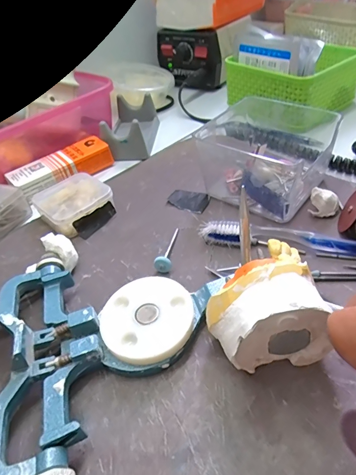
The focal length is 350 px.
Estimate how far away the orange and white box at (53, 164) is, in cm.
35.4
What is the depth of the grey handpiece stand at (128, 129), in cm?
40.9
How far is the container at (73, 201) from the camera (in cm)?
30.5
